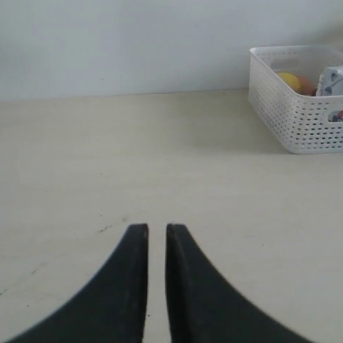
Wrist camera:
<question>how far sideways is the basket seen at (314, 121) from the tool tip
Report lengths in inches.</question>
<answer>8.1 inches to the right</answer>
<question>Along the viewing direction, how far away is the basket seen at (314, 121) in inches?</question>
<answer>18.3 inches</answer>
